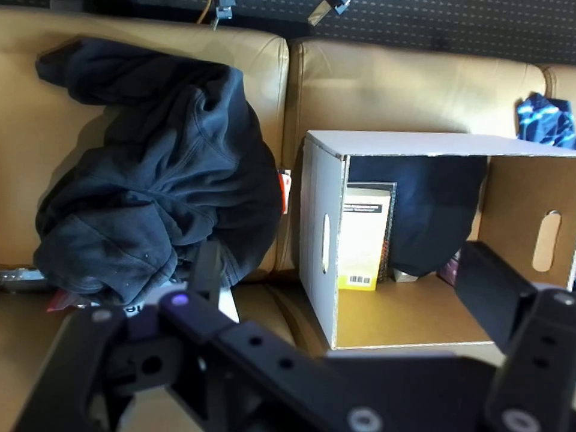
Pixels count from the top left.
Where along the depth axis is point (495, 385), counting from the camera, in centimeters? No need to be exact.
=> 8 centimeters.
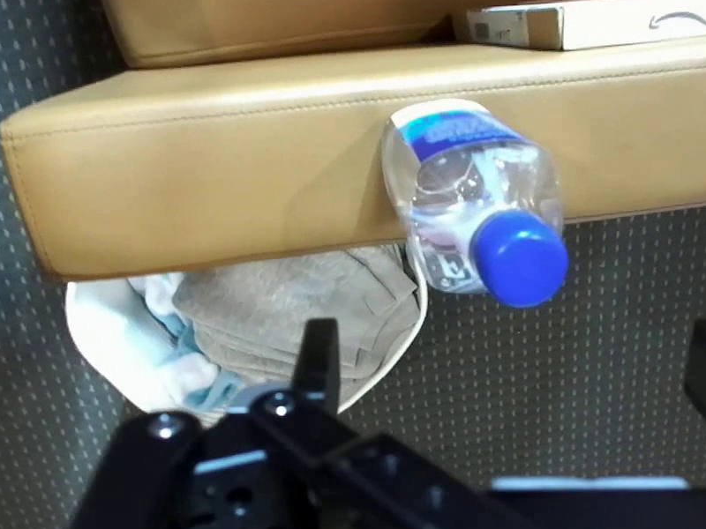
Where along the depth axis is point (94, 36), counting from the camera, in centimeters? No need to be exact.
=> 102 centimeters.
